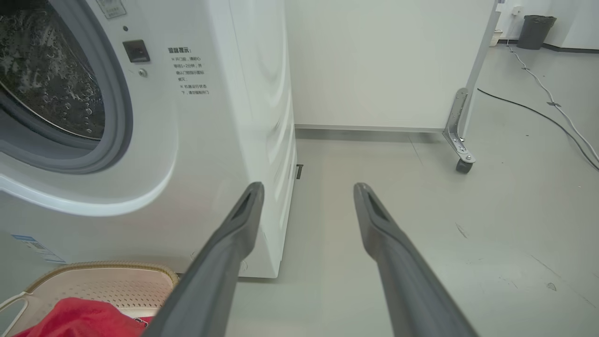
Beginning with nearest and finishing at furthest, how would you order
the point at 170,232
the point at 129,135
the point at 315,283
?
the point at 129,135, the point at 170,232, the point at 315,283

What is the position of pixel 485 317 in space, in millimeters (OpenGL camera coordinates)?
(358, -285, -418)

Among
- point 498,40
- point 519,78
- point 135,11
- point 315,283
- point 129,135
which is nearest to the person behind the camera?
point 135,11

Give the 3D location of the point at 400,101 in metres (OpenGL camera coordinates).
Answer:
(0.357, 0.229, -0.791)

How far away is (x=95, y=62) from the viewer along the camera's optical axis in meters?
0.231

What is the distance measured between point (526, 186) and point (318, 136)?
71.0cm

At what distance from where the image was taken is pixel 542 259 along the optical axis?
0.498 meters

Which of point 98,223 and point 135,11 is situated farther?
point 98,223

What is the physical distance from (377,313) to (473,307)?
192mm

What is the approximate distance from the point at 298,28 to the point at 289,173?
1.449 ft

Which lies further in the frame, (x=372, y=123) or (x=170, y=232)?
(x=372, y=123)

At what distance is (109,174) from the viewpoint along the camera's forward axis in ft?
1.113

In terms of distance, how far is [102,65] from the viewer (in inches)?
9.16

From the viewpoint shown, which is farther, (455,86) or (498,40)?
(498,40)

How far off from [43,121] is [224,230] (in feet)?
1.590

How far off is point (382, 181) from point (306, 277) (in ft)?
1.302

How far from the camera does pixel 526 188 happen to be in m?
0.676

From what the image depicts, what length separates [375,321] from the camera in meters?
0.426

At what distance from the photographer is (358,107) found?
830 mm

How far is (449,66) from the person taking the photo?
695mm

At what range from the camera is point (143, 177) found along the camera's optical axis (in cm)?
33.3

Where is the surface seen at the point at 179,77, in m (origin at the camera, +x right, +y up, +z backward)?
(-0.114, 0.087, -0.220)

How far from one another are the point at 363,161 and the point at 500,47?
233.2 cm
